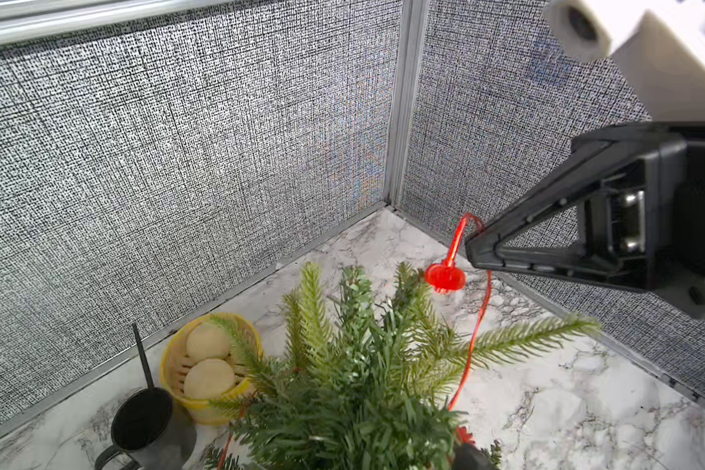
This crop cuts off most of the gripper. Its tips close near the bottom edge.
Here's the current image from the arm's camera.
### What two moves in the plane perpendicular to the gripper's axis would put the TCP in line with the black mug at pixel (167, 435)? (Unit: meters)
Move the gripper 0.182 meters left and 0.273 meters down.

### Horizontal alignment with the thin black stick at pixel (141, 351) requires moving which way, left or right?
Pretty sure it's left.

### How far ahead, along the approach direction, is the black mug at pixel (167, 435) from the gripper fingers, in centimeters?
22.6 centimeters in the pointing direction.

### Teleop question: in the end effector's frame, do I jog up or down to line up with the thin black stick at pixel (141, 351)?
You'd move down.

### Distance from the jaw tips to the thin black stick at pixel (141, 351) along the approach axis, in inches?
I'd say 11.0 inches.

